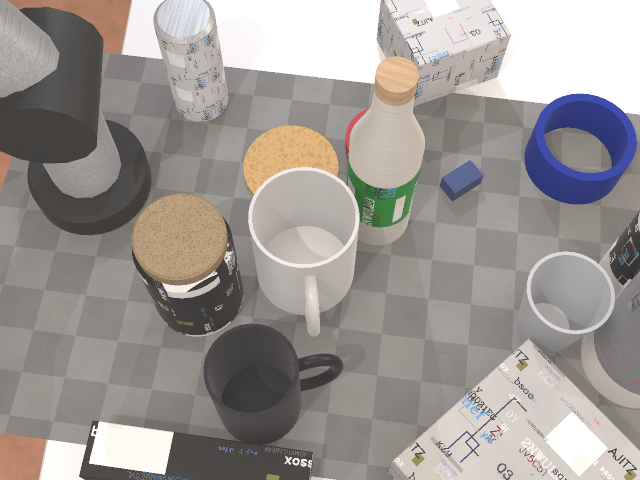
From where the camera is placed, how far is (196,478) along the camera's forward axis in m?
0.69

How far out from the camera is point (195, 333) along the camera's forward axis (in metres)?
0.77

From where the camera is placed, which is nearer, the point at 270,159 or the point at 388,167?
the point at 388,167

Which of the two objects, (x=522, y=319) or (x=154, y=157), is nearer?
(x=522, y=319)

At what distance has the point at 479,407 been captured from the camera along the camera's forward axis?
27.40 inches

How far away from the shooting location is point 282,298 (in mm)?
762

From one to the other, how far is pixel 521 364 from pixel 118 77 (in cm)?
48.4

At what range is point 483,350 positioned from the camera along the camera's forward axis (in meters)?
0.78

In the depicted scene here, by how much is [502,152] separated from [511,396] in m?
0.26

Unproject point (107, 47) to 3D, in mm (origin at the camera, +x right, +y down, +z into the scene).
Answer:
(-456, -413, 1898)

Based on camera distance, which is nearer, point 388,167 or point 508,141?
point 388,167

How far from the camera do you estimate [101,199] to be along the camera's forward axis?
795 millimetres

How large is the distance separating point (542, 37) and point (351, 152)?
1.068ft

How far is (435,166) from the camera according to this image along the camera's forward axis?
85.0cm

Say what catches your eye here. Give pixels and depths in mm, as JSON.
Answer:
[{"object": "block", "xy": [461, 180], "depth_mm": 824}, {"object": "can", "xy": [192, 57], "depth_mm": 767}]

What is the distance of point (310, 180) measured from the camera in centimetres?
73.6

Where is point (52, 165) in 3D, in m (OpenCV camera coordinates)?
(-0.225, -0.063, 0.746)

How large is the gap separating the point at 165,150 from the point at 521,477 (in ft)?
1.45
